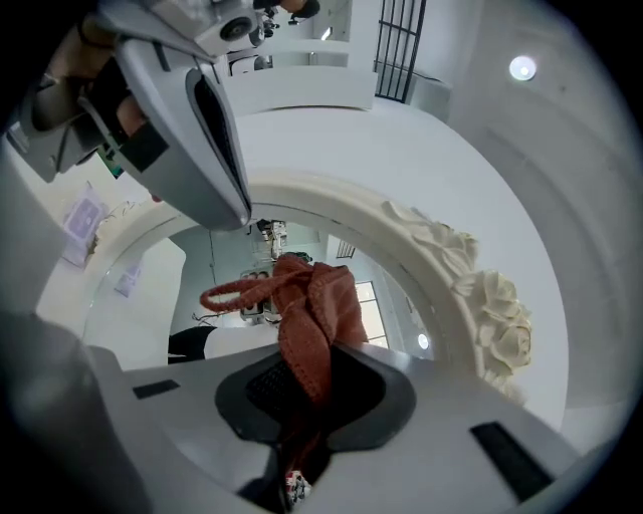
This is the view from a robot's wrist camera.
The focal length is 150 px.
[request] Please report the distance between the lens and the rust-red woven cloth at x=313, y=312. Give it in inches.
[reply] Looks like 3.7 in.
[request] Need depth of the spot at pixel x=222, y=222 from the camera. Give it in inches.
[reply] Estimated at 2.9 in.
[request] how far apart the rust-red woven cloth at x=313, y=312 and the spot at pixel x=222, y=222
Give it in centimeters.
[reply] About 7.6 cm apart.
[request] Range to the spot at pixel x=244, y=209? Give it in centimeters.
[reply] Somewhere near 7.9 cm.
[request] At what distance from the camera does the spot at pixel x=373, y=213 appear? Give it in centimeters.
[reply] About 15.1 cm.
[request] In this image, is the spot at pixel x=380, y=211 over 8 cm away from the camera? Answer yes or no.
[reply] yes
